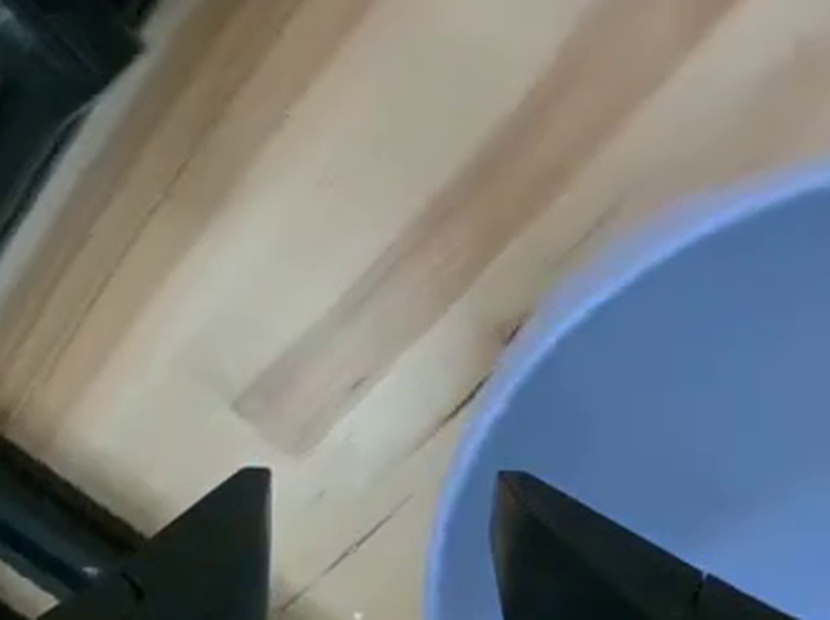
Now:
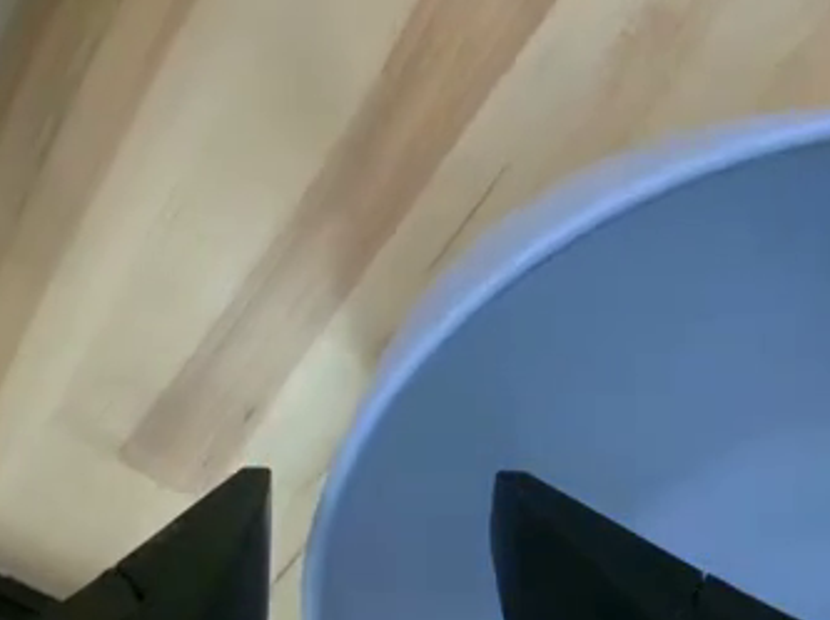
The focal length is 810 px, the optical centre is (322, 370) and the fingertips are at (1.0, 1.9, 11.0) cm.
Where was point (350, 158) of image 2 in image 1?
[498, 151]
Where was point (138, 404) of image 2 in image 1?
[261, 359]
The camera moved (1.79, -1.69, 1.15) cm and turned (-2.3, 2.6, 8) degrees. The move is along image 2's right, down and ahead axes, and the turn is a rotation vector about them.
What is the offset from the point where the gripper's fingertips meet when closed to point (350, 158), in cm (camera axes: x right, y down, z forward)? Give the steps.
Match in image 1: (498, 151)
Lens distortion: small
Corrected for the turn = (498, 151) rotated by (2.3, -2.6, -8) degrees = (427, 98)
Parallax in x = 427 - 350 = 77 px
Pixels from centre = 427 - 322 = 105 px
Depth = (focal length * move right - pixels from centre * move ahead) / parallax = (810 * 1.79 - 105 * 1.15) / 77 = (1449.9 - 120.75) / 77 = 1329.15 / 77 = 17.3 cm
Right of the camera = (x - centre x) * depth / focal length = (350 - 322) * 17.3 / 810 = 0.6 cm
Down from the camera = (y - centre y) * depth / focal length = (158 - 370) * 17.3 / 810 = -4.5 cm
Offset = (right, down, depth) - fingertips = (0.6, -4.5, 17.3) - (1.0, 1.9, 11.0) = (-0.4, -6.4, 6.3) cm
Between the fingers? no
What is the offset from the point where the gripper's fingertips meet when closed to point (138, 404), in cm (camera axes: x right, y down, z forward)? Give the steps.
Match in image 1: (261, 359)
Lens distortion: small
Corrected for the turn = (261, 359) rotated by (2.3, -2.6, -8) degrees = (221, 338)
Parallax in x = 221 - 138 = 83 px
Pixels from centre = 221 - 322 = -101 px
Depth = (focal length * move right - pixels from centre * move ahead) / parallax = (810 * 1.79 - (-101) * 1.15) / 83 = (1449.9 - (-116.15)) / 83 = 1566.05 / 83 = 18.9 cm
Right of the camera = (x - centre x) * depth / focal length = (138 - 322) * 18.9 / 810 = -4.3 cm
Down from the camera = (y - centre y) * depth / focal length = (404 - 370) * 18.9 / 810 = 0.8 cm
Offset = (right, down, depth) - fingertips = (-4.3, 0.8, 18.9) - (1.0, 1.9, 11.0) = (-5.3, -1.1, 7.9) cm
Between the fingers? no
